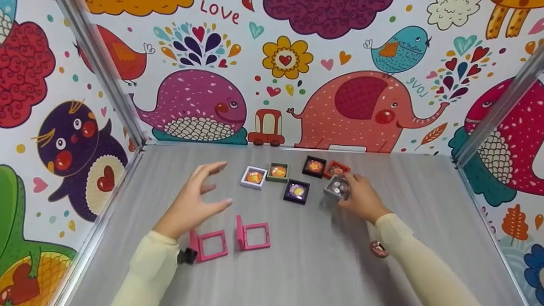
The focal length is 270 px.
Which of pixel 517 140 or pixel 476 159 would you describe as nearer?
pixel 517 140

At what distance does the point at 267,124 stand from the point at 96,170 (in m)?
0.545

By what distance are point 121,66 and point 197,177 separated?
1.707ft

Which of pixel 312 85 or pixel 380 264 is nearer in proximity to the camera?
pixel 380 264

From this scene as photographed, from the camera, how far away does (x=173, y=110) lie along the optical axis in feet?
3.060

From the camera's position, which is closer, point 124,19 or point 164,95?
point 124,19

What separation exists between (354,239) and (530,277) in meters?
0.474

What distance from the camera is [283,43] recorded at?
2.394 ft

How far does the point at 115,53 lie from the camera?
797mm

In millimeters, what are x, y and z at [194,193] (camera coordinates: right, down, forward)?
(-146, 78, 521)

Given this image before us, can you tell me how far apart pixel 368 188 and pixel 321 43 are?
15.92 inches

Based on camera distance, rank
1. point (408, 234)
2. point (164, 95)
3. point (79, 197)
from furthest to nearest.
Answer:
point (164, 95) → point (79, 197) → point (408, 234)

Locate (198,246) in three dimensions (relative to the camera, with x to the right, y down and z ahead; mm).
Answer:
(-195, 250, 728)

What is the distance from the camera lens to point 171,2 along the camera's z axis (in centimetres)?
68.2

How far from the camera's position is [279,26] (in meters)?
0.698

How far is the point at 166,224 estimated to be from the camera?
1.634 ft

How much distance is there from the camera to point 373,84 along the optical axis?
0.791 meters

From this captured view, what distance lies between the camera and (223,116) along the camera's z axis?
933 mm

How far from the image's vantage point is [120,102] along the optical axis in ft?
2.953

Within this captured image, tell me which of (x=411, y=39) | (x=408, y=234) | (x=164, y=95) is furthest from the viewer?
(x=164, y=95)

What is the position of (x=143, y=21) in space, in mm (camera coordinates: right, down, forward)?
(-333, -341, 725)

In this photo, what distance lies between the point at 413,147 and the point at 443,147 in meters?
0.109

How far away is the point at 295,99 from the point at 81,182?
2.181 ft
